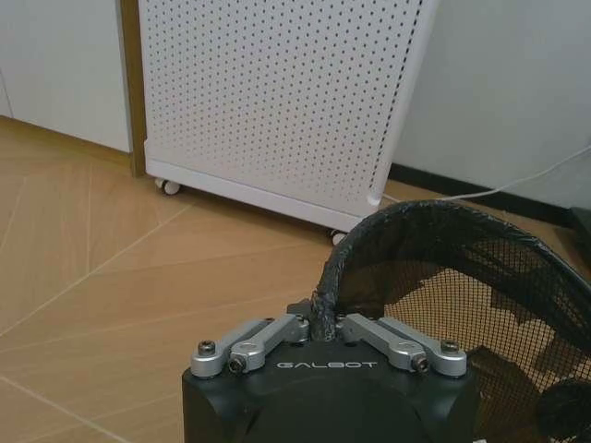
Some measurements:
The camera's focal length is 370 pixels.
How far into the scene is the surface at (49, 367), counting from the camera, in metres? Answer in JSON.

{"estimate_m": 0.479}

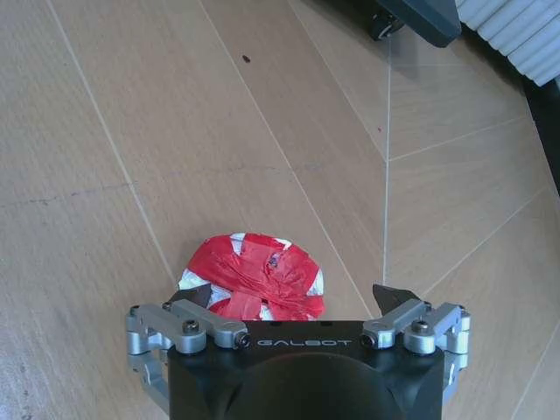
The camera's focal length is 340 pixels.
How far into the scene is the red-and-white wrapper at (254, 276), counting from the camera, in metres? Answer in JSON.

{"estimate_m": 0.200}

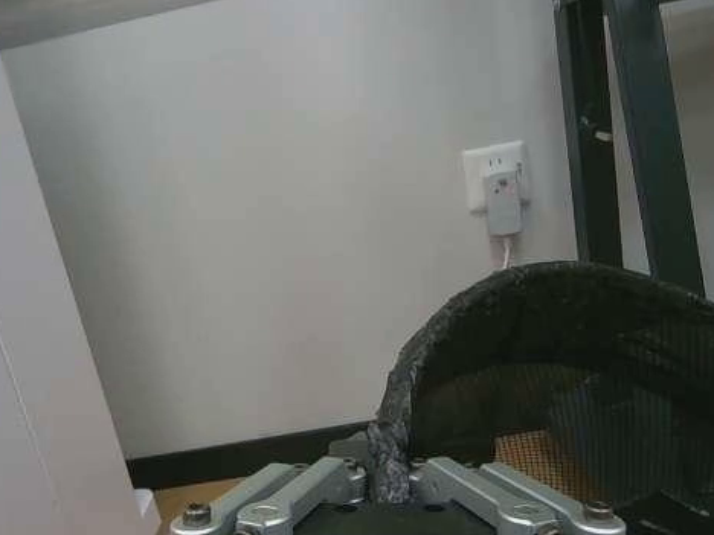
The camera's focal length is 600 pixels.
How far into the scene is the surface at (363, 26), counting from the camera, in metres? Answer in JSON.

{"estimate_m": 0.808}

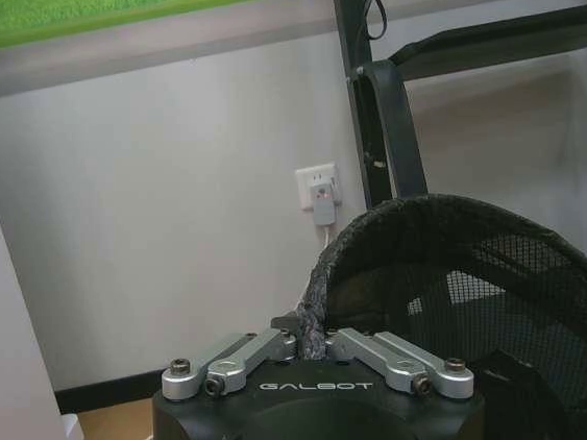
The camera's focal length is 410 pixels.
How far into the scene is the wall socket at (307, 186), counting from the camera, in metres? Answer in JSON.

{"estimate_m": 0.849}

